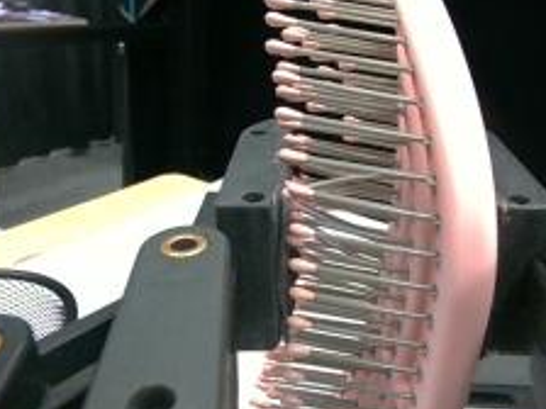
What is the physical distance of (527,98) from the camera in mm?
1032

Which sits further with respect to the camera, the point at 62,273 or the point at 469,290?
the point at 62,273

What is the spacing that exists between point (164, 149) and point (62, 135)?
1.09 meters

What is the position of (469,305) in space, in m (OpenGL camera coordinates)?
(0.028, -0.014, -0.073)

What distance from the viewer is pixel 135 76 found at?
1.46 meters

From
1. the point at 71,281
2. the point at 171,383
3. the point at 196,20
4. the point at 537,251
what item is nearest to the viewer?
the point at 171,383

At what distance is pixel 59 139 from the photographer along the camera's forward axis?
248.2 cm

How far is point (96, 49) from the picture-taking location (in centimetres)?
246.0

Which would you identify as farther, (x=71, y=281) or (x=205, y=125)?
(x=205, y=125)

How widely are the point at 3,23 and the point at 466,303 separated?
1.37 meters

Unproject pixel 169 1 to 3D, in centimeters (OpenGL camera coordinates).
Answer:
(-27.1, 53.9, -141.4)

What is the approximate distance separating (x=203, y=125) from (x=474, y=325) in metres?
1.54

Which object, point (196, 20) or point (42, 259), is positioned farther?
point (196, 20)

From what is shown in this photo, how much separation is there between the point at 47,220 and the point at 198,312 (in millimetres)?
555

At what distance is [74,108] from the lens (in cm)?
248.1

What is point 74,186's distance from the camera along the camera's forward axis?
7.366 ft

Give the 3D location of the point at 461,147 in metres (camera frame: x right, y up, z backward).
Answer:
(0.028, 0.008, -0.075)

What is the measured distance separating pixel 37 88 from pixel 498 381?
2474 mm

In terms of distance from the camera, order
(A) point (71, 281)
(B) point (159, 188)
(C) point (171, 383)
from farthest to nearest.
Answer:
(B) point (159, 188) → (A) point (71, 281) → (C) point (171, 383)

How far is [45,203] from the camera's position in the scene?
82.40 inches

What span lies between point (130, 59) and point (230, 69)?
262mm

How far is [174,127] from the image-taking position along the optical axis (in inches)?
61.30

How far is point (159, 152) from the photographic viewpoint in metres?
1.59
